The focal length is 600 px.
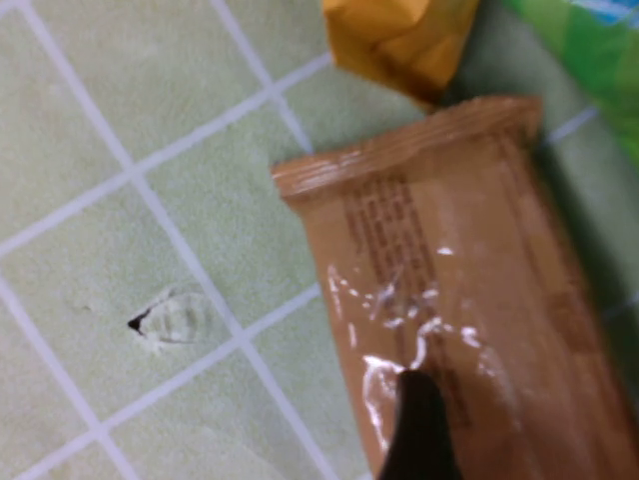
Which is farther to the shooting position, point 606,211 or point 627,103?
point 606,211

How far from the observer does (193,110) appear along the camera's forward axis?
148 mm

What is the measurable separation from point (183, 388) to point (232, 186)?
0.166ft

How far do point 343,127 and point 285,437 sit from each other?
0.079 meters

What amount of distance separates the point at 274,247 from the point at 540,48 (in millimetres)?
88

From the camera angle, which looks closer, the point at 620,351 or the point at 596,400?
the point at 596,400

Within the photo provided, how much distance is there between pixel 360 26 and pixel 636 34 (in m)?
0.063

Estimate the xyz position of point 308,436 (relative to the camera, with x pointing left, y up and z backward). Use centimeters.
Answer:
(0.2, -4.6, -15.2)

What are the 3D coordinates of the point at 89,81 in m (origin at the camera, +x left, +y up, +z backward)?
(0.054, 0.041, -0.145)

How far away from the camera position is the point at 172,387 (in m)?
0.146

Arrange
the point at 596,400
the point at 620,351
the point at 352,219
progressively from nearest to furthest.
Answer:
the point at 596,400 < the point at 352,219 < the point at 620,351

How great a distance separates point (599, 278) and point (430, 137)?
67 millimetres

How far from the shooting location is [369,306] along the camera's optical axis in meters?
0.131

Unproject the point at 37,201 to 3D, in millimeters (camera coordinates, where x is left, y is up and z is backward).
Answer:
(65, 12, -142)

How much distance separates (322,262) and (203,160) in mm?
40

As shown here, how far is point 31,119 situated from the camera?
0.143m

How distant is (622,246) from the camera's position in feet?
0.542

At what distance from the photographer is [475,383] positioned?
121 mm

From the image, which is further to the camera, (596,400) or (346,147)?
(346,147)

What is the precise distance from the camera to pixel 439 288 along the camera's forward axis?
0.127 meters

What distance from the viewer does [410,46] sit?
0.382 feet

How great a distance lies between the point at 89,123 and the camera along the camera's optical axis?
0.474 feet

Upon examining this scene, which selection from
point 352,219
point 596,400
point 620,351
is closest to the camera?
point 596,400
